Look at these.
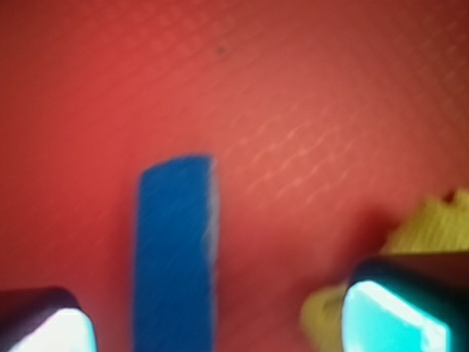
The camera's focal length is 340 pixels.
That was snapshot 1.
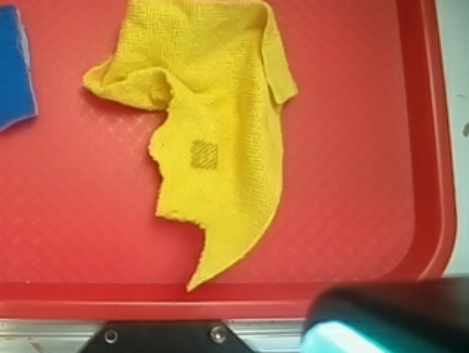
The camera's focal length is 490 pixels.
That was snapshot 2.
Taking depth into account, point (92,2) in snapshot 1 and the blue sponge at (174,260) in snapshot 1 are 110 millimeters apart.
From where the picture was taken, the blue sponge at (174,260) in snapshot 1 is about 112 millimeters away.
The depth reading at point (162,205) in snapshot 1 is 113 millimeters.
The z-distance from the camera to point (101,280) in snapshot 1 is 130 millimeters.
